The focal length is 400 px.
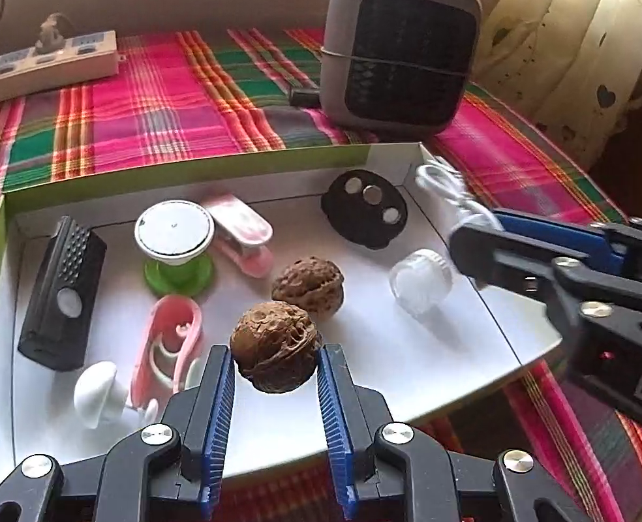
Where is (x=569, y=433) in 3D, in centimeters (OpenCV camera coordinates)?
(13.4, 9.0, 16.9)

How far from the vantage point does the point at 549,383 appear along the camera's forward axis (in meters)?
0.187

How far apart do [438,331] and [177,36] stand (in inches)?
16.75

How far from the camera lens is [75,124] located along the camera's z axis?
248 millimetres

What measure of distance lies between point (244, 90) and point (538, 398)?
316 millimetres

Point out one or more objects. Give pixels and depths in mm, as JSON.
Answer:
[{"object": "plaid cloth", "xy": [157, 98], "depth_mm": 289}]

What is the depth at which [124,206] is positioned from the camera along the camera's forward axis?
0.186 metres

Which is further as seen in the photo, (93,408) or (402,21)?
(402,21)

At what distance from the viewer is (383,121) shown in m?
0.291

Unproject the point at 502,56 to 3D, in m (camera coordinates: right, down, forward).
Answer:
(0.294, -0.314, 0.526)

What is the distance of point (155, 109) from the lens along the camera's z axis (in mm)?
277

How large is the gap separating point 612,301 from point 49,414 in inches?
7.58

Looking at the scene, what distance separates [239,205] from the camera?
18.7 cm

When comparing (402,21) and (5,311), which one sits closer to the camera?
(5,311)

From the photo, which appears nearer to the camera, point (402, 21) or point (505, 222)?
point (505, 222)

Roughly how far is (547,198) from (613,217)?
98 mm

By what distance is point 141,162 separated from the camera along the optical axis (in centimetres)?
22.9

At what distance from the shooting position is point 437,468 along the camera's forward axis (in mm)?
70
